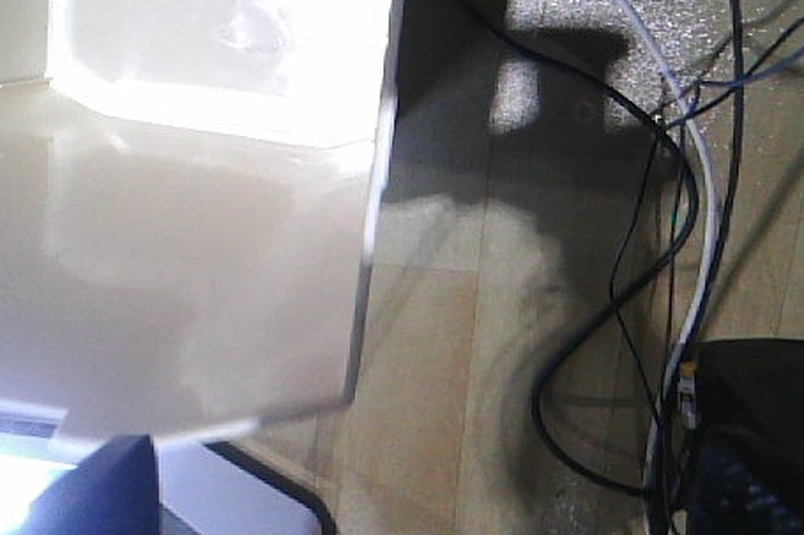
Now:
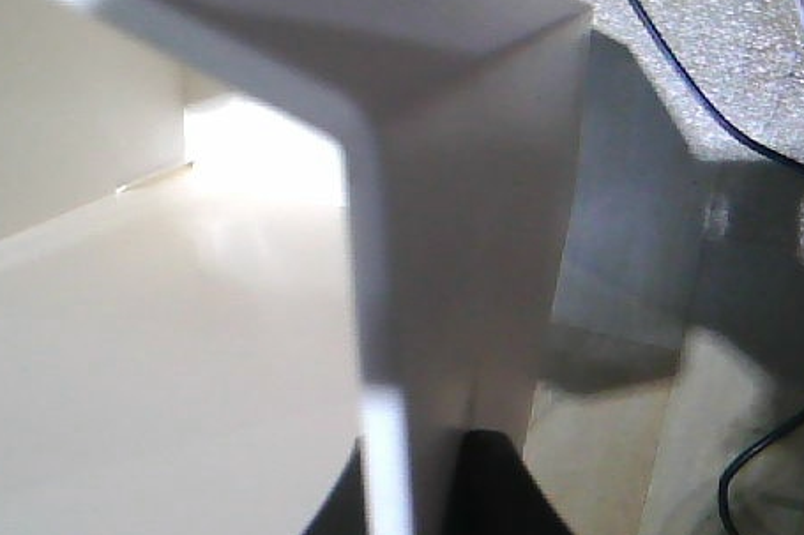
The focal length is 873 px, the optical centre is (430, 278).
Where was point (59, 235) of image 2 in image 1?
out of view
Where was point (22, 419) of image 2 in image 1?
out of view
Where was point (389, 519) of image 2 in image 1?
moved
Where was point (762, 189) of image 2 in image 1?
[539, 97]
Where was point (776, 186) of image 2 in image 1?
[552, 92]
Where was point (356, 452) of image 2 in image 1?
moved
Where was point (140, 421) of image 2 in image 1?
out of view
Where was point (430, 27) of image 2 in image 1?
out of view
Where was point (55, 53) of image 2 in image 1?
out of view
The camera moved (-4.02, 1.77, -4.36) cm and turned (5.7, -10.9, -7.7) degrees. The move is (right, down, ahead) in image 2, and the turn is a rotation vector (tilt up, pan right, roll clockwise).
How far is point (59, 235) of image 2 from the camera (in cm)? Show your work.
In image 1: out of view, so can't triangulate
Depth by eye ≈ 44.2 cm
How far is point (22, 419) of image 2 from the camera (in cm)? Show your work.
In image 1: out of view, so can't triangulate
Depth by eye ≈ 31.6 cm
